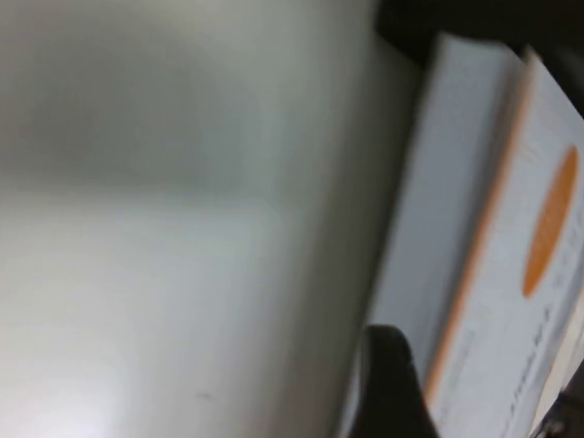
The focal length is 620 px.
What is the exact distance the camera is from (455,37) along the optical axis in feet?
0.587

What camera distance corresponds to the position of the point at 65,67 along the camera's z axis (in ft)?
0.378

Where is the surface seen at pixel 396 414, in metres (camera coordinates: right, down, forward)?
(0.013, 0.025, 0.080)

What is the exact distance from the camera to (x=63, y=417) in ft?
0.434

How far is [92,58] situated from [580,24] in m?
0.120

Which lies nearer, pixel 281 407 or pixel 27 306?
pixel 27 306

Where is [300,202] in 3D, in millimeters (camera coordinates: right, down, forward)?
(3, -5, 190)

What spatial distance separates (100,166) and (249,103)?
0.047 metres

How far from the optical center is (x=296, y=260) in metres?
0.195

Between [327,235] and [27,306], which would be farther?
[327,235]

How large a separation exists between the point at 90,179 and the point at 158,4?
3.9cm

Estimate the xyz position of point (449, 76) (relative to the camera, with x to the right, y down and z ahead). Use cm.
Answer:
(4.5, -4.1, 17.9)

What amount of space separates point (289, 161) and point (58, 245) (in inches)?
3.02

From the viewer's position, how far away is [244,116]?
6.24 inches

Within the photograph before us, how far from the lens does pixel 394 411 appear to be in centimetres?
8.1

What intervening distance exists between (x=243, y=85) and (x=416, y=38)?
66 millimetres

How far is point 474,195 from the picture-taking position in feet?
0.604

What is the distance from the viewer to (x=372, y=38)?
0.201 metres

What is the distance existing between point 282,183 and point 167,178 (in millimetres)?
46

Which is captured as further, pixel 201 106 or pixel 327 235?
pixel 327 235

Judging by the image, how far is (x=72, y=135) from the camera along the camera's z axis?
0.393 ft
